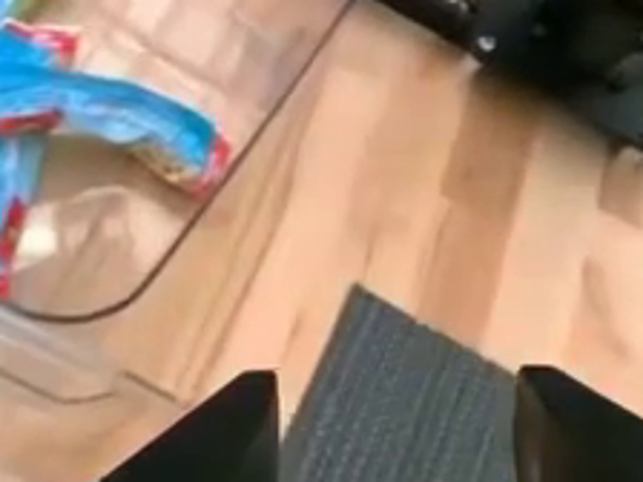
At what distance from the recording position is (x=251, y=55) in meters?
0.469

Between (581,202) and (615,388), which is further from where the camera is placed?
(581,202)

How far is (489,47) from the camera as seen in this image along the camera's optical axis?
19.96 inches

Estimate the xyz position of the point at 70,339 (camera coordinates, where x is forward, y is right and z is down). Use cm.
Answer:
(37.0, -10.0, 4.0)

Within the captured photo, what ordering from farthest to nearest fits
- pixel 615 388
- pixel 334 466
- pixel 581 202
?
pixel 581 202 > pixel 615 388 > pixel 334 466

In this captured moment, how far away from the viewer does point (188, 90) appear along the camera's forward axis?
0.445 meters

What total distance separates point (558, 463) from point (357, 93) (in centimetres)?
40.5

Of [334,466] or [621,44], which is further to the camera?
[621,44]

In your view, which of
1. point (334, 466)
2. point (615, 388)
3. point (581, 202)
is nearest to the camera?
point (334, 466)

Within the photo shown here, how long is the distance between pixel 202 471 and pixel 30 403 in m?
0.297

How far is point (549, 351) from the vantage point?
0.453 meters

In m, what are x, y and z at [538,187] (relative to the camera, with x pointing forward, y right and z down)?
(0.499, 0.116, -0.028)

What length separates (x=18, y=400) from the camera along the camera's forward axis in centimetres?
35.2

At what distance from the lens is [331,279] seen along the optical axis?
0.427 metres

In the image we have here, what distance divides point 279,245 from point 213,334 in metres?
0.056

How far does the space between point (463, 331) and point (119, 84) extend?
193 mm

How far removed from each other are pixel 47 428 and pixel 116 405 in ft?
0.091

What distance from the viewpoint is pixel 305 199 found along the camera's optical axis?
0.442m

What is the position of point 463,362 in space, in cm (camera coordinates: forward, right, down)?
(43.2, 6.6, 5.7)

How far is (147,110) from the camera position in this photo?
0.394 metres

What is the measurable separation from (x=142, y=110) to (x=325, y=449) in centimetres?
16.2

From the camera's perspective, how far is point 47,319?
367 mm
